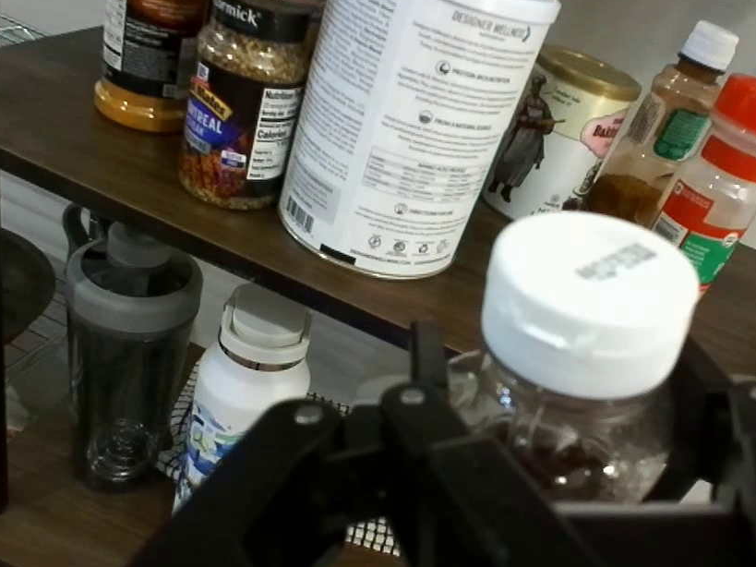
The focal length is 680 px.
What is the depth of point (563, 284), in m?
0.13
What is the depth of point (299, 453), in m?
0.11
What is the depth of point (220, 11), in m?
0.30
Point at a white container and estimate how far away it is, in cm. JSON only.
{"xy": [433, 28], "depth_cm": 27.0}
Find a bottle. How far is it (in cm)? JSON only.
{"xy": [666, 129], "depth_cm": 42.9}
